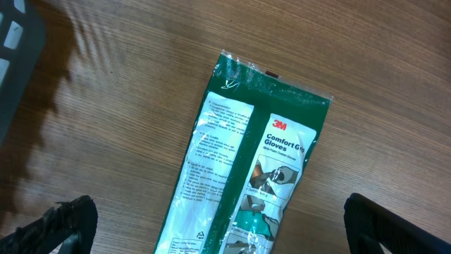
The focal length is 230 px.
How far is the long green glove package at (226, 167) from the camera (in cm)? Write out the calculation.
Actual size ≈ 12.6 cm
Edges: (186, 151), (292, 193)
Size in pixels = √((292 - 186)² + (193 - 151)²) = 114 px
Depth = focal length · actual size / size in pixels = 230 · 12.6 / 114 = 25.4 cm
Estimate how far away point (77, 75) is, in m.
0.24
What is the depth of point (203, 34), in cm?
25.4
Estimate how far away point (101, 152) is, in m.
0.24
